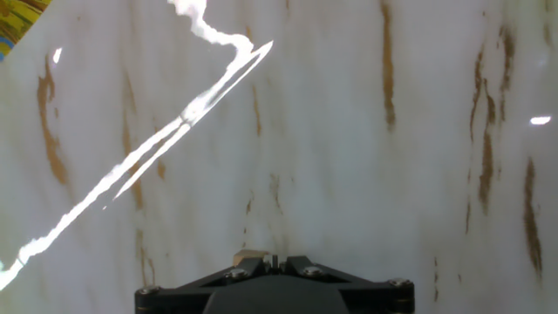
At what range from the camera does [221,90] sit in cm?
29.5

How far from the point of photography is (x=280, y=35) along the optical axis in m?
0.286

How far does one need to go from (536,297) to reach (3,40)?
0.451m

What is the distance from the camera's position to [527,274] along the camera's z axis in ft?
0.786

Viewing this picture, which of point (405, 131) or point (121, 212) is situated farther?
point (121, 212)

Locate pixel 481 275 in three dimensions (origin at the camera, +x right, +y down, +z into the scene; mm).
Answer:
(124, 76, 246)

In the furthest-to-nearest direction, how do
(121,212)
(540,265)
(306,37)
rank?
1. (121,212)
2. (306,37)
3. (540,265)

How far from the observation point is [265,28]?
0.289m

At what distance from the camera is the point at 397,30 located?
267 millimetres

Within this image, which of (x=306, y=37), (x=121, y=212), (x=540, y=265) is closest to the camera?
(x=540, y=265)

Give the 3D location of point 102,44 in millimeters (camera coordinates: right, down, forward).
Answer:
(-146, -88, 323)

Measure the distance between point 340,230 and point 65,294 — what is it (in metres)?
0.228

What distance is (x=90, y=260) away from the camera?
1.033ft

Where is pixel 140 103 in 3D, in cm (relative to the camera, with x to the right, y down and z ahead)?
(-11.1, -3.9, 31.2)

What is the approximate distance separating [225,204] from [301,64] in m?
0.115

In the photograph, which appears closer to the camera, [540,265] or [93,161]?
[540,265]

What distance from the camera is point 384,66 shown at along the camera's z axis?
26.8 centimetres

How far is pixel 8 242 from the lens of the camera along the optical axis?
0.336 meters

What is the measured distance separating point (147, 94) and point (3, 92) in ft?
0.469

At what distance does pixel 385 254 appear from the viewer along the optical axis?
260mm

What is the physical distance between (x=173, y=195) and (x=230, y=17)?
14.1 centimetres

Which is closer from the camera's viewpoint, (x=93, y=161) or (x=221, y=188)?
(x=221, y=188)

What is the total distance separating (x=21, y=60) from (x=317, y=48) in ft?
0.851
